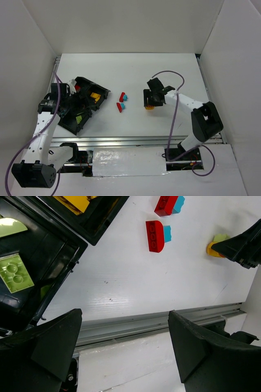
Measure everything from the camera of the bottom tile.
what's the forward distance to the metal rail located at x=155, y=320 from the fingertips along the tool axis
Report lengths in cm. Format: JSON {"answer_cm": 15.3}
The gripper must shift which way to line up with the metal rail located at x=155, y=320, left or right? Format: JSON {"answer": "right"}
